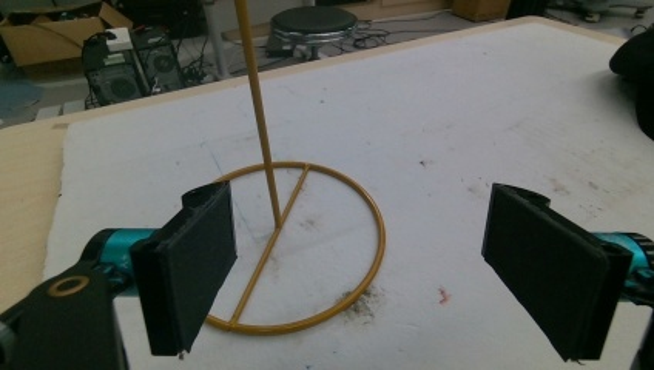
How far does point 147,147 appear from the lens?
1.124 feet

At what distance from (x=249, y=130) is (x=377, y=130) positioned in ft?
0.454

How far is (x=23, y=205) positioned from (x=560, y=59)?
698 mm

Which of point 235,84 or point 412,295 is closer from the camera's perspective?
point 412,295

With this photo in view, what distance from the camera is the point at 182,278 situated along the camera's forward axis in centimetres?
7.0

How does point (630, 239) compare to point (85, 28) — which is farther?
point (85, 28)

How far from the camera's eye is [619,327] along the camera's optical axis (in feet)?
0.648

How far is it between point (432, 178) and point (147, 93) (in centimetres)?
150.2

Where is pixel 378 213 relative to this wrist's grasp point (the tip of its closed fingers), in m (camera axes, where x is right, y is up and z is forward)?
(0.031, -0.015, 0.150)

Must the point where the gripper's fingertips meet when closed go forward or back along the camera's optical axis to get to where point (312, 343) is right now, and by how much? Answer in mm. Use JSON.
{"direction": "forward", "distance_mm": 78}

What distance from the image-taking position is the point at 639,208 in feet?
0.881

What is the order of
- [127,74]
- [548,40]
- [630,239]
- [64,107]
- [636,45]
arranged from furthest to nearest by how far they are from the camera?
[64,107]
[127,74]
[548,40]
[636,45]
[630,239]

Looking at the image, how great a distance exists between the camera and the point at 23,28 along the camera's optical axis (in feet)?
6.228

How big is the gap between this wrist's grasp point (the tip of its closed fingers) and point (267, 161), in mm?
110

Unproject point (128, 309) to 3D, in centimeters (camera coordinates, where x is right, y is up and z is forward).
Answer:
(-12.5, -7.8, 20.9)

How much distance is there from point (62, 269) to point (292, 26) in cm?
108.8

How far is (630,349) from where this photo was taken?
0.188 metres

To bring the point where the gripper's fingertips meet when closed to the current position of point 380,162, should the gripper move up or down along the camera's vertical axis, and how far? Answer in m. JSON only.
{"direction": "up", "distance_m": 0.029}

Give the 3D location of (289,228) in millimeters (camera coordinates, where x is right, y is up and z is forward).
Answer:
(-29, -34, 258)

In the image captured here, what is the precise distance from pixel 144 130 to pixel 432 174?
1.014 feet

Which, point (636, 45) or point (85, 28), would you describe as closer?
point (636, 45)

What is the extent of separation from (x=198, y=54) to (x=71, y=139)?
1.956 meters

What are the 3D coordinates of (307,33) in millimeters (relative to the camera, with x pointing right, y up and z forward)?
(-65, 507, 1114)

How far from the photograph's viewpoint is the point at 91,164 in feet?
1.061

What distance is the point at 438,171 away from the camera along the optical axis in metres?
0.307

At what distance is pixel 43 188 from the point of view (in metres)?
0.320

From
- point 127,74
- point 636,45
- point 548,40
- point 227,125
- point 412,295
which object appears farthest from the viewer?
point 127,74
